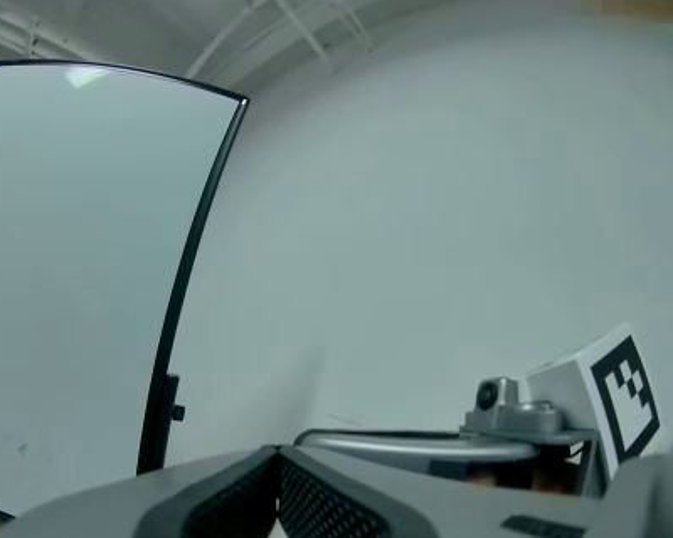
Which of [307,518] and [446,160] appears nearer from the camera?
[307,518]

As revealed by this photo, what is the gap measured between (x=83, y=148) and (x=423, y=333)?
0.838m

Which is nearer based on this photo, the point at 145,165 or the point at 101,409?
the point at 101,409

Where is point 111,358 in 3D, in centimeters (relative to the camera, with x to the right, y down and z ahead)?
(-33.7, 12.7, 27.2)

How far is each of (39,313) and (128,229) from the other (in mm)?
206

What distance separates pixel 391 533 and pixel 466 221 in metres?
0.765

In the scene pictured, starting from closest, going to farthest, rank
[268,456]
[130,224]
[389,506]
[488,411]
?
[389,506] < [268,456] < [488,411] < [130,224]

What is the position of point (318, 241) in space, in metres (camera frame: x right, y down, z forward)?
(-0.062, -0.101, 0.929)

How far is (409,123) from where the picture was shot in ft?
3.070

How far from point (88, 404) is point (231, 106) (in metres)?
0.637

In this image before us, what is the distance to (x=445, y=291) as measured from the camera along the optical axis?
2.148 feet

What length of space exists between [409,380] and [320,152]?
38.79 inches

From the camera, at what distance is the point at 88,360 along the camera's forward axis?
251 mm

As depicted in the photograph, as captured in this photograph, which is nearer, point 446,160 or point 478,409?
point 478,409

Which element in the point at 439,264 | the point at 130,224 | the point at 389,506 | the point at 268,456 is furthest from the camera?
the point at 439,264

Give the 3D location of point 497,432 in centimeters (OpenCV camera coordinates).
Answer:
(9.9, 8.8, 12.3)

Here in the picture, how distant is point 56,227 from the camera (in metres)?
0.264

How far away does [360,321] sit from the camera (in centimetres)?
73.0

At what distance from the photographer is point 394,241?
0.783 metres

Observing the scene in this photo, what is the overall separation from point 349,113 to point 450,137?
51.3 centimetres

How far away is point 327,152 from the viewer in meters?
1.105

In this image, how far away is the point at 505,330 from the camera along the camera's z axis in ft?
1.799

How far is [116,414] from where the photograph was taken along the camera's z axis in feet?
0.825
